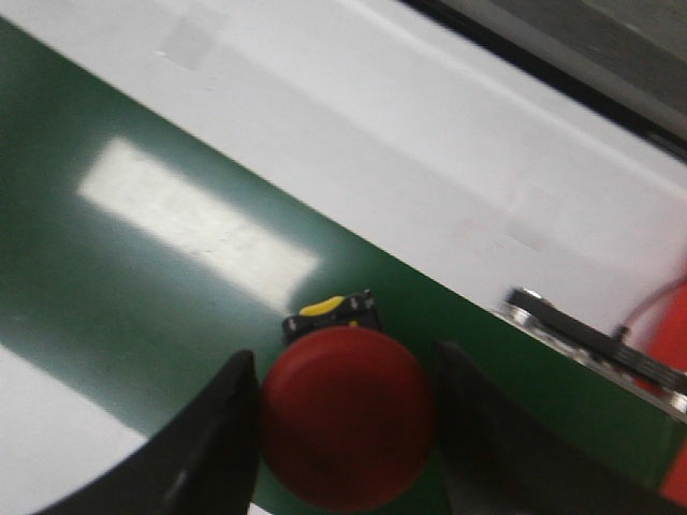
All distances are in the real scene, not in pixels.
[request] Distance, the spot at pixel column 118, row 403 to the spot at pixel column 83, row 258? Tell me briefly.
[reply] ~0.079 m
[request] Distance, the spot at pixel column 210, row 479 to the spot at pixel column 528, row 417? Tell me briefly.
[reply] ~0.048 m
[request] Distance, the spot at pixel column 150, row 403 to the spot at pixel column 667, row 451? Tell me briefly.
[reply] ~0.273 m
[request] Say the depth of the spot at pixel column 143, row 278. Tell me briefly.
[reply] Somewhere near 0.284 m.
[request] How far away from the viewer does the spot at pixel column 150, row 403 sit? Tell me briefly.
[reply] Roughly 0.278 m.
